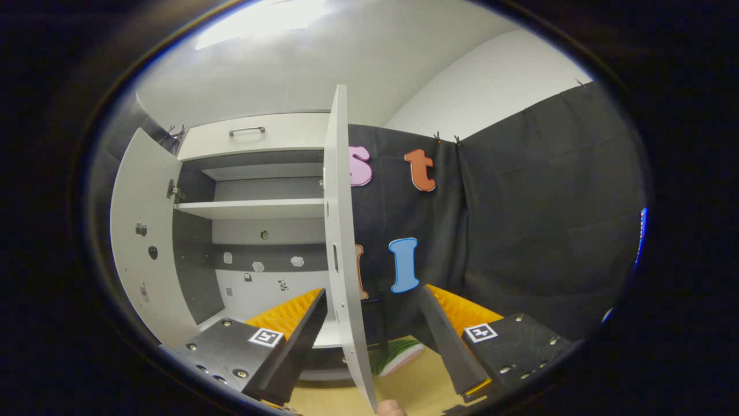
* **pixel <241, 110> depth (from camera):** 1314 mm
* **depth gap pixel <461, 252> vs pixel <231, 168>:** 460 mm
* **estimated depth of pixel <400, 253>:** 856 mm
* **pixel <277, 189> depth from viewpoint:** 642 mm
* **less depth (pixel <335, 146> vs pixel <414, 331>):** pixel <335, 146>
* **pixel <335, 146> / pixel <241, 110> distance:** 2033 mm
